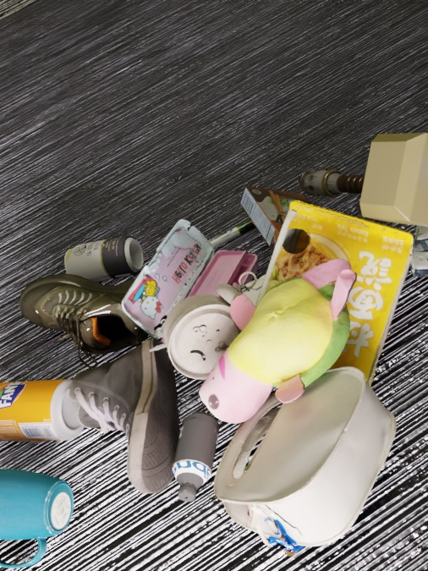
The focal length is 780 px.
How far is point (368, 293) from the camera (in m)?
0.915
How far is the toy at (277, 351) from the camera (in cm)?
88.3
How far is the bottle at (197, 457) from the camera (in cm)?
90.8
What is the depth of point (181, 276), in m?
1.072
